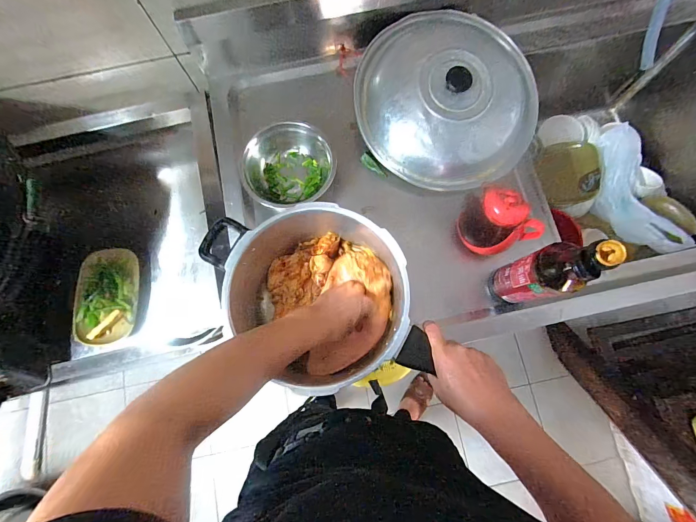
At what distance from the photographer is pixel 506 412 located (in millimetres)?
342

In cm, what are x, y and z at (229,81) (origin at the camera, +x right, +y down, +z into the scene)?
(-23.6, -35.7, 67.4)

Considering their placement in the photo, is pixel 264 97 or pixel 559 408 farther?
pixel 559 408

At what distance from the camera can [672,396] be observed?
887mm

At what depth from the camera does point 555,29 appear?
2.349 ft

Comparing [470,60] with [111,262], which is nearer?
[470,60]

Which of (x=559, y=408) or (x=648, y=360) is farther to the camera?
(x=559, y=408)

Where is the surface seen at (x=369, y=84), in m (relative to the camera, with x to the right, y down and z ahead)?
(0.040, -0.321, 0.611)

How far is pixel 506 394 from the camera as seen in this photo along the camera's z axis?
356 mm

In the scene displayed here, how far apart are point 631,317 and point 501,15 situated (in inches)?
39.61

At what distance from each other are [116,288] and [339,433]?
1.922 ft

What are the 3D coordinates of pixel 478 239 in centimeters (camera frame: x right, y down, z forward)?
(21.5, -3.5, 53.9)

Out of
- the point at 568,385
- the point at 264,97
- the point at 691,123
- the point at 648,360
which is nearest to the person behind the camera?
the point at 264,97

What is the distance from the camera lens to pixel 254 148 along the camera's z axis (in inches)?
23.27

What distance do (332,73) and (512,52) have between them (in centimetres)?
34.2

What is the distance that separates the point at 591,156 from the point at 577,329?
2.356ft

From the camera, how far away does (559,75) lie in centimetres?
77.5

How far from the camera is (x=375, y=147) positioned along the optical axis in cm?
60.4

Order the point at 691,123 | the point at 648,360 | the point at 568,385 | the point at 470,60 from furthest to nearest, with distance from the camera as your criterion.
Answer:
the point at 568,385, the point at 648,360, the point at 691,123, the point at 470,60

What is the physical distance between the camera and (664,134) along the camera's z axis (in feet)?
2.897

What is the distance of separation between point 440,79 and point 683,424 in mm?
1079

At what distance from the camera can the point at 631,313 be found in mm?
1070

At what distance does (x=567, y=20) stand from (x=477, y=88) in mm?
344
